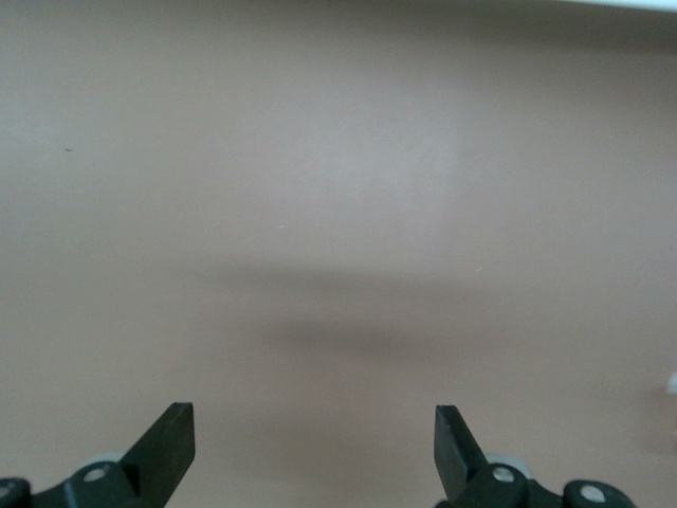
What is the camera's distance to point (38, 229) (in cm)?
57.8

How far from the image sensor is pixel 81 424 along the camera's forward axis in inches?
24.35

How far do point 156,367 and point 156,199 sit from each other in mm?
246

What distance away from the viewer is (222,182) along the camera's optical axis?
1.831 ft

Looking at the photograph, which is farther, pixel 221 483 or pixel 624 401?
pixel 221 483

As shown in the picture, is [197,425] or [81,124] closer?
[81,124]

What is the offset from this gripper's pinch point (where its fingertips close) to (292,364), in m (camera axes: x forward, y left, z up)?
(0.426, 0.061, -0.090)

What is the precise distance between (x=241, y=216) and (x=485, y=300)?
0.35 meters

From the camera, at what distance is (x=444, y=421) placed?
139mm

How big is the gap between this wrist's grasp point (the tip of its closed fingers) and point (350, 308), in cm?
41.1

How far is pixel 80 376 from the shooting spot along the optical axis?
0.61 metres

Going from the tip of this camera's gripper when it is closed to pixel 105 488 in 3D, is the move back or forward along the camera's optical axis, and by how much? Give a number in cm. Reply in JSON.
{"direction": "back", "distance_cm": 6.5}

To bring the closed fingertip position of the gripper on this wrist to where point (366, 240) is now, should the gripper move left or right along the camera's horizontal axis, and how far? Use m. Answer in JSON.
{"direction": "right", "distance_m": 0.044}

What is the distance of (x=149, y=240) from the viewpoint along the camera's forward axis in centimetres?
57.4

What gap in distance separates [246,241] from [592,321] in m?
0.49

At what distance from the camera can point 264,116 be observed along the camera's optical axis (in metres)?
0.54

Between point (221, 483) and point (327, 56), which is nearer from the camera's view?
point (327, 56)

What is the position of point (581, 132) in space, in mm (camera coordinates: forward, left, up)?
(528, -311, 163)

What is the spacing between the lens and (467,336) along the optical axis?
57.2 cm

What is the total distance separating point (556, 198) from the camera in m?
0.54

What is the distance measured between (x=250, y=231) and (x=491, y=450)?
0.47m

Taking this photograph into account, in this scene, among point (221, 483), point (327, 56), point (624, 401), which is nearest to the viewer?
point (327, 56)

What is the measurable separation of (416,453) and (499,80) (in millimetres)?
529

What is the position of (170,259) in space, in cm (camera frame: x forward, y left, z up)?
(57.7, 24.1, -0.2)

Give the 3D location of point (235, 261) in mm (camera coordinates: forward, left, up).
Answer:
(572, 149, -5)

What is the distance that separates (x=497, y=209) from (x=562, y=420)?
1.049ft

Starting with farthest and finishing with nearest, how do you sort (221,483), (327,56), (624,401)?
(221,483)
(624,401)
(327,56)
